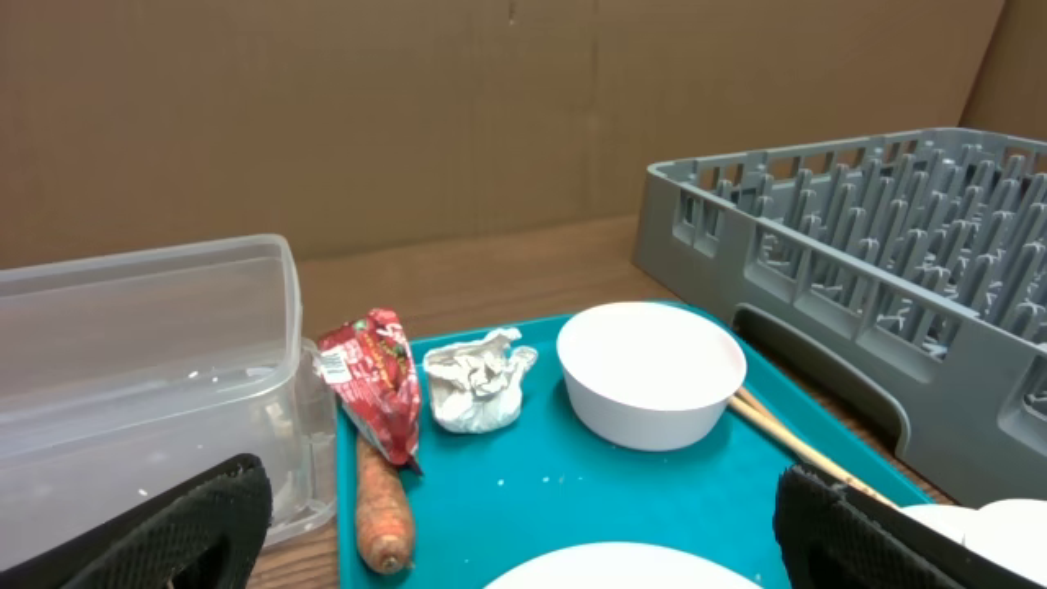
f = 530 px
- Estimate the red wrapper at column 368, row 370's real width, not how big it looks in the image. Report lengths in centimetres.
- 4.7 cm
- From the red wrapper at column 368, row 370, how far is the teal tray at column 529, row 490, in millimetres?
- 134 mm
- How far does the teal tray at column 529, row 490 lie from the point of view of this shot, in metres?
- 0.305 m
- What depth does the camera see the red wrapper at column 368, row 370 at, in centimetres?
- 35.7 cm
